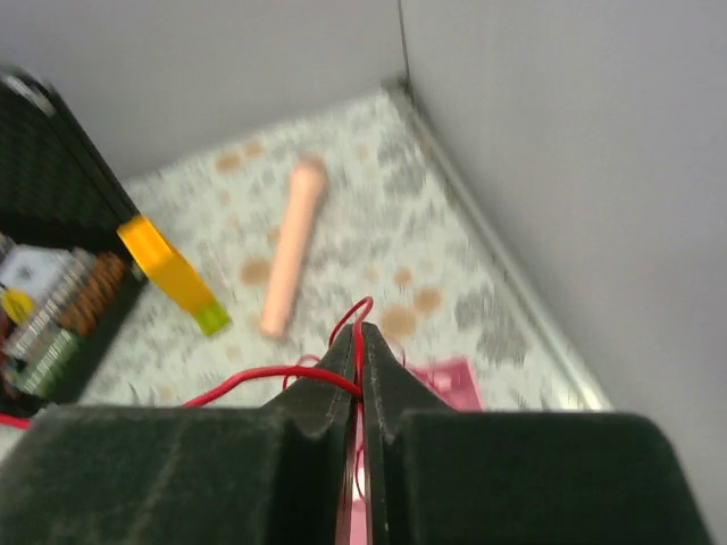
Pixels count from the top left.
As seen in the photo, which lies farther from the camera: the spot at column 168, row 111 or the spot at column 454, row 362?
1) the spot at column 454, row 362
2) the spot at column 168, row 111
2
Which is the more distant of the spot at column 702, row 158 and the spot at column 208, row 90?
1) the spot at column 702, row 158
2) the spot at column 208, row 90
2
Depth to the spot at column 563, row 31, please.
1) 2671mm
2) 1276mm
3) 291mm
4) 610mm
3
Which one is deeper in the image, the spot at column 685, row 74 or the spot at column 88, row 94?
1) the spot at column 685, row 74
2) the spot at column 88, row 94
2
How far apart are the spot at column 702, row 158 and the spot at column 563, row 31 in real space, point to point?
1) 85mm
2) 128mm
2
